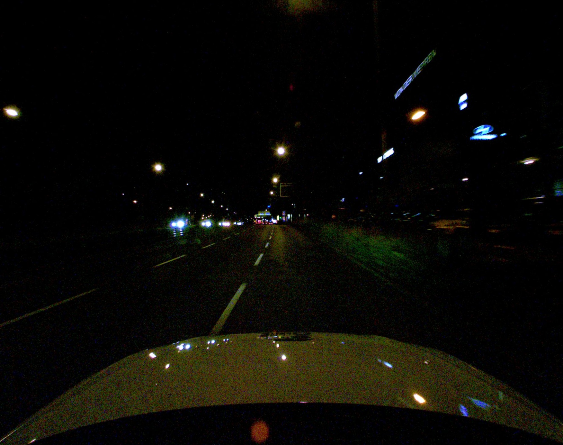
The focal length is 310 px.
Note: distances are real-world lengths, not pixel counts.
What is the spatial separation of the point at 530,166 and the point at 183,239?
1024 inches

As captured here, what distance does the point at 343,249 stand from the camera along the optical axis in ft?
42.8

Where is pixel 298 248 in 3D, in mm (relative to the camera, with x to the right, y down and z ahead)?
(834, 1234, 15296)

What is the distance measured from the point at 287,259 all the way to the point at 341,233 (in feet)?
24.9

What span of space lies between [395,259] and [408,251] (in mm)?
445

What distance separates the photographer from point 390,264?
7.80 meters

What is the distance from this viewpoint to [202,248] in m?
15.3

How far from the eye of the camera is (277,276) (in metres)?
7.88

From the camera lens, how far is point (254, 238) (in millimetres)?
22261

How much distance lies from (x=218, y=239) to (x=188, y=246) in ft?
15.1

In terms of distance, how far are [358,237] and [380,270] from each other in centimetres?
493

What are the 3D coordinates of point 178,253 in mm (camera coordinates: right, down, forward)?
(-4402, 1311, 13285)

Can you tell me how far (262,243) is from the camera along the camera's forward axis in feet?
60.8

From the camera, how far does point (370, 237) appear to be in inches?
432

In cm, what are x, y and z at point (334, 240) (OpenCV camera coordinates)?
(292, 99, 1720)

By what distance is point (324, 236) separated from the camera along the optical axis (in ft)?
65.0

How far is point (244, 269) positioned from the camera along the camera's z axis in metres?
9.05
